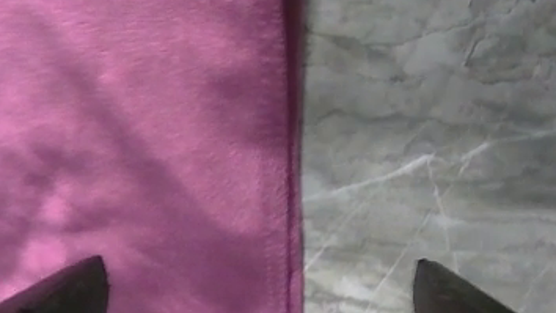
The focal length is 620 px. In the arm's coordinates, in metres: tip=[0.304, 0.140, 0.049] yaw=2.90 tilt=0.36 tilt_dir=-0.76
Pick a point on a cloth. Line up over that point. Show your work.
Cloth: at (35, 29)
Going straight down, the gripper lands at: (303, 181)
Error right in the picture: about -0.077 m
Error up in the picture: about 0.037 m
Picture right, in the arm's axes = (cos(yaw), sin(yaw)) = (cos(2.90), sin(2.90)) = (-0.971, 0.239)
Picture up, in the arm's axes = (-sin(yaw), cos(yaw)) = (-0.239, -0.971)
Move = error right * picture right + error up * picture up = -0.077 * (-0.971, 0.239) + 0.037 * (-0.239, -0.971) = (0.066, -0.054) m
New position = tip + move = (0.304, 0.140) + (0.066, -0.054) = (0.370, 0.086) m
Distance to move = sqrt(0.066^2 + (-0.054)^2) = 0.085 m
Lined up before the move (within 0.02 m)? 0.085 >= 0.02, so no
